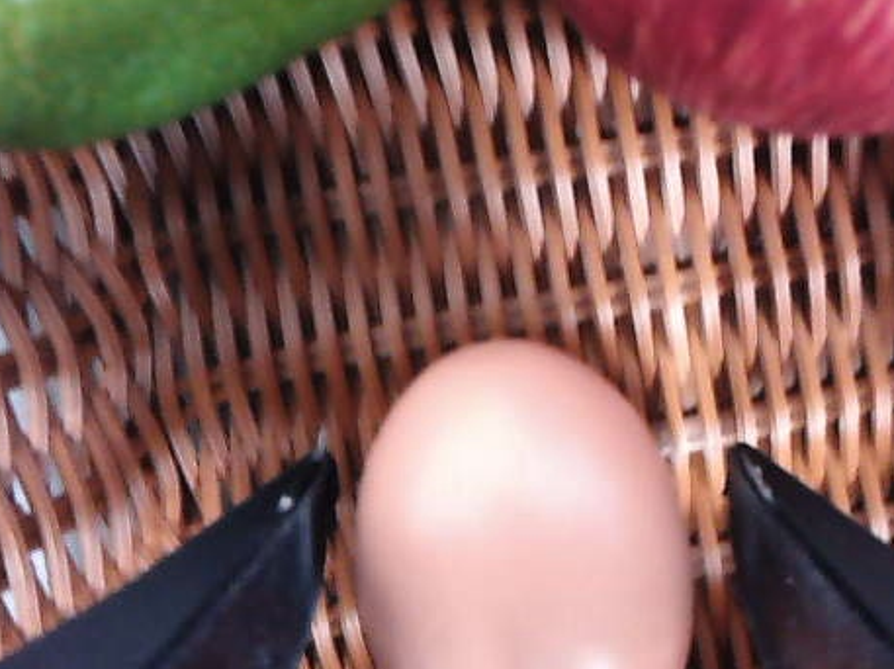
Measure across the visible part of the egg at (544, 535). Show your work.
Actual size ≈ 4.0 cm
Edge pixels: (357, 535), (687, 535)
Size in pixels = 687 − 357 = 330 px
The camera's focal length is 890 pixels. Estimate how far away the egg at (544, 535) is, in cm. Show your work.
Distance = focal length × actual size ÷ size in pixels = 890 × 4.0 ÷ 330 = 10.8 cm
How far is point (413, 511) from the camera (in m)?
0.10
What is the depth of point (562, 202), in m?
0.13
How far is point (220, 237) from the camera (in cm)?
13.1
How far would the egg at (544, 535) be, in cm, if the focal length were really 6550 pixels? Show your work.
Distance = focal length × actual size ÷ size in pixels = 6550 × 4.0 ÷ 330 = 79.4 cm
